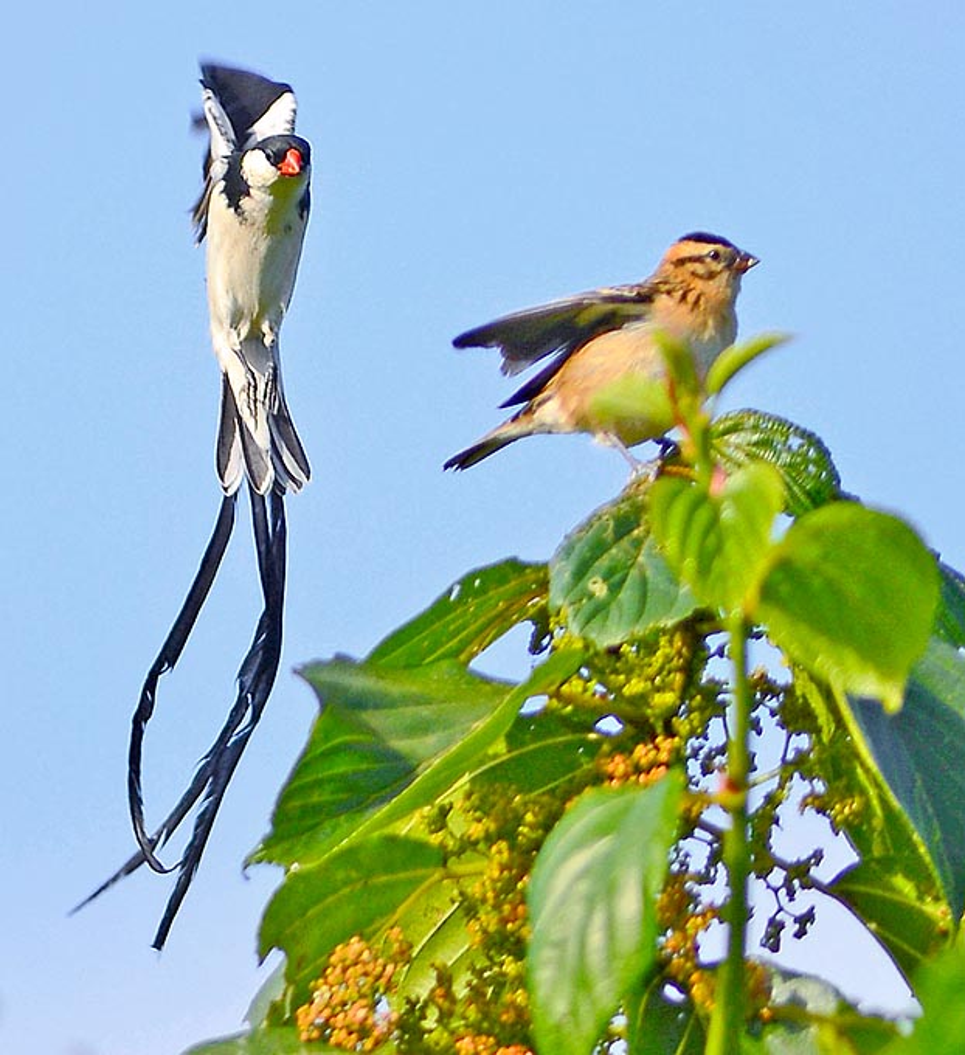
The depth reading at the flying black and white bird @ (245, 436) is 88.4 centimeters.
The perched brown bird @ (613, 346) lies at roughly 91.9 centimeters from the camera.
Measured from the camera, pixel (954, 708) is 58.7 centimeters away.
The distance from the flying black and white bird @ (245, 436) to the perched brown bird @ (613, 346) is 12.9 centimeters.
